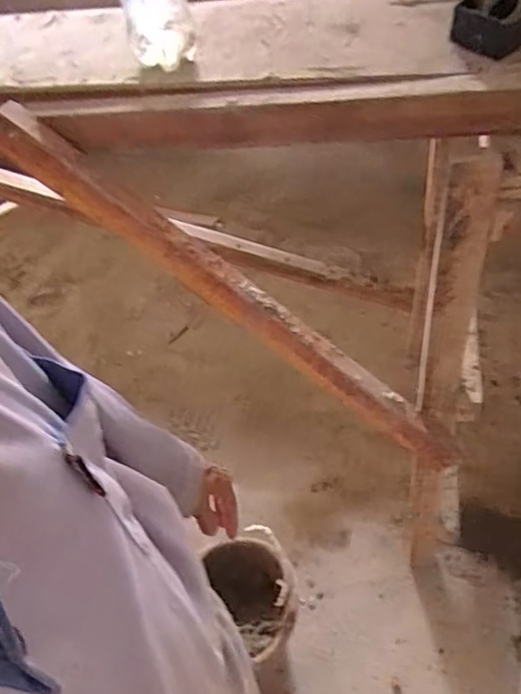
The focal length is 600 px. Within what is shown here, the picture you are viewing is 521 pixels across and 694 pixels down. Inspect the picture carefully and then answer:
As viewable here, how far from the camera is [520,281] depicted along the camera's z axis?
1.883 metres

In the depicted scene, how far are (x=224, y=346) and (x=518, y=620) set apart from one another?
97.6 cm

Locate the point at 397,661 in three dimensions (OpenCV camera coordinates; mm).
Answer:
(277, 637, 1201)

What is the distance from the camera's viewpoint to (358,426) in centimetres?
152.7

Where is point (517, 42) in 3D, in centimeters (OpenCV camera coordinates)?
(29.6, -35.1, 70.9)

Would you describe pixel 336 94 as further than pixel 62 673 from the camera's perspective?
Yes

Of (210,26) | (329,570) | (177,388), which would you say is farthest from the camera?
(177,388)

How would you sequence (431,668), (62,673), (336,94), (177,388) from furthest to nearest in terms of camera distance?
1. (177,388)
2. (431,668)
3. (336,94)
4. (62,673)

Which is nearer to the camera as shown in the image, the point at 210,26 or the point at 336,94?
the point at 336,94

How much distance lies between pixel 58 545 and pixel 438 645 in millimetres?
1188

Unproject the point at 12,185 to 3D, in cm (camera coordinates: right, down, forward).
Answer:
(-48.9, -31.9, 120.7)

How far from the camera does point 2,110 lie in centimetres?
68.0

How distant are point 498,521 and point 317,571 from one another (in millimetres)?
422

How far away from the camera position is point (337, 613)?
126.4 cm

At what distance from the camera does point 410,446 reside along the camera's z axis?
96.0 cm

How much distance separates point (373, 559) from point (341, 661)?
224 mm

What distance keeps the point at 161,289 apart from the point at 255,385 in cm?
40.3

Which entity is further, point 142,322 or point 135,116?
point 142,322

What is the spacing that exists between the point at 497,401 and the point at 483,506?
318mm

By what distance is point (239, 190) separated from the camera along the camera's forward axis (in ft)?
6.391

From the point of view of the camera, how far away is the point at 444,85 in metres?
0.670

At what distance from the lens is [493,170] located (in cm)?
68.6

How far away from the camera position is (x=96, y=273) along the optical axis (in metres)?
1.780
